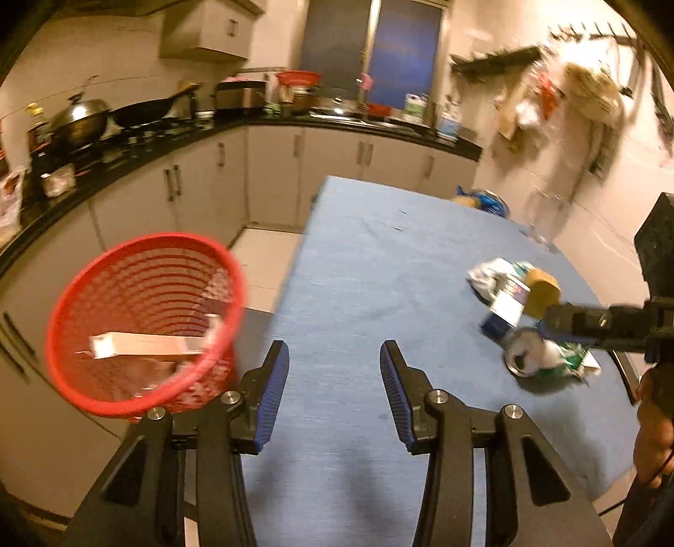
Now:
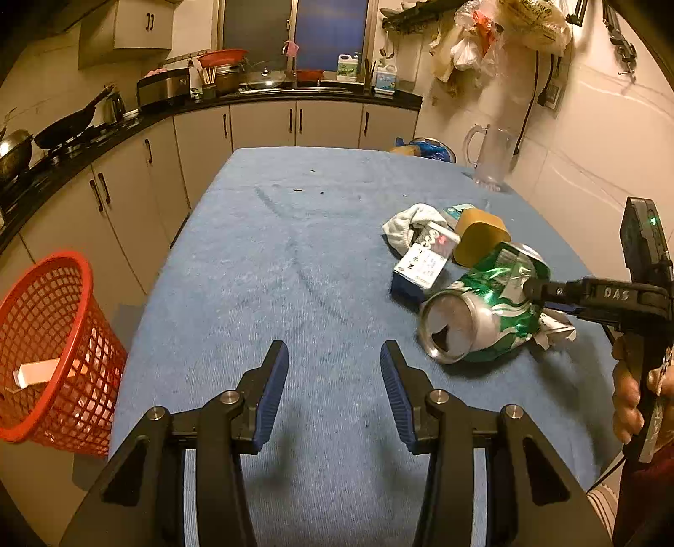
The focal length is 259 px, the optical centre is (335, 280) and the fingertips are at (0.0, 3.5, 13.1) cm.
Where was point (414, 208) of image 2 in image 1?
[495, 261]
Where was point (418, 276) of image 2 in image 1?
[506, 315]
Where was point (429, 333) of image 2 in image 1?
[512, 356]
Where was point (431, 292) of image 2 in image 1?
[515, 328]
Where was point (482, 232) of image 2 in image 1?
[543, 288]
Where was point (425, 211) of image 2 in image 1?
[504, 265]
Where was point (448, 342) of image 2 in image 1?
[524, 363]
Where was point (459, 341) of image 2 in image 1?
[532, 363]
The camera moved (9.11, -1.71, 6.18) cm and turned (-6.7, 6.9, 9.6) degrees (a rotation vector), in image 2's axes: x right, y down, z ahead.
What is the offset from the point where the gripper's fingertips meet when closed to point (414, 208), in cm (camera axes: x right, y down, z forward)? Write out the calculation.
Same point in image 1: (495, 261)
Lens distortion: too large to triangulate
Estimated depth ≈ 26.2 cm
Right of the camera ≈ 8.5 cm
Down from the camera ≈ -7.8 cm
From the fingertips = (right, down, depth) - fingertips = (8.5, -7.8, 26.2) - (0.0, 3.5, 13.1) = (8.5, -11.3, 13.1) cm
Between the fingers? no
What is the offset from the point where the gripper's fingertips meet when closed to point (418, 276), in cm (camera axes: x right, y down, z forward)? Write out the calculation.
Same point in image 1: (506, 315)
Lens distortion: too large to triangulate
Estimated depth ≈ 21.0 cm
Right of the camera ≈ 7.0 cm
Down from the camera ≈ -0.4 cm
From the fingertips = (right, down, depth) - fingertips = (7.0, -0.4, 21.0) - (0.0, 3.5, 13.1) = (7.0, -3.9, 7.9) cm
Between the fingers? no
